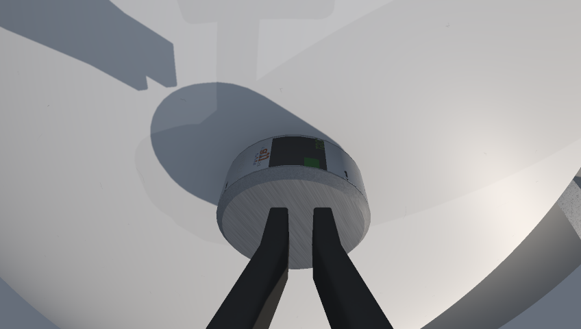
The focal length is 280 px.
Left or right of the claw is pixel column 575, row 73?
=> Right.
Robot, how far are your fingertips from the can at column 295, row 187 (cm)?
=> 2.1 centimeters.
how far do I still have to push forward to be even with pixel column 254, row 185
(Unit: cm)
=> 2.0 centimeters.
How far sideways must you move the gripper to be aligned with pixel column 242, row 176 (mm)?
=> Left: 27 millimeters.
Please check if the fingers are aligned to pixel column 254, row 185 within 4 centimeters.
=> Yep.
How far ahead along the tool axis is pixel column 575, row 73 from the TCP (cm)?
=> 5.0 centimeters.
